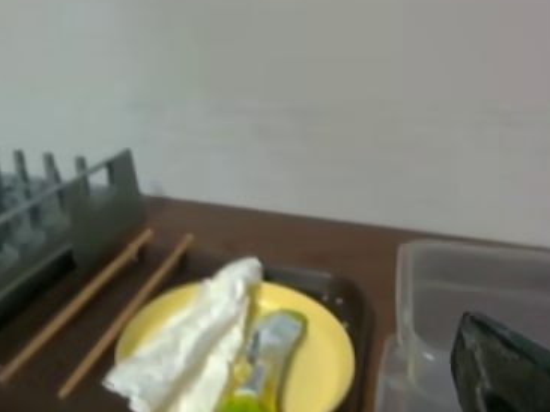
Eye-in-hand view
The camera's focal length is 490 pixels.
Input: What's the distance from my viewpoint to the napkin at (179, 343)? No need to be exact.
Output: about 379 mm
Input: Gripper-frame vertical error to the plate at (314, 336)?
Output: 220 mm down
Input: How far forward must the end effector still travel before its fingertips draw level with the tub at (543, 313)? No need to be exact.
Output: about 206 mm
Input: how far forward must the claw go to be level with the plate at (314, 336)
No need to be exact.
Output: about 244 mm
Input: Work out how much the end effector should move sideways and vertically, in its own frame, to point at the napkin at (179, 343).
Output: 22 mm to the left and 205 mm down
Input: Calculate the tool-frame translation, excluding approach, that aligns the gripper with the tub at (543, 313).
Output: 242 mm to the right and 165 mm down
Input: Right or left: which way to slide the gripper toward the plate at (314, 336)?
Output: right
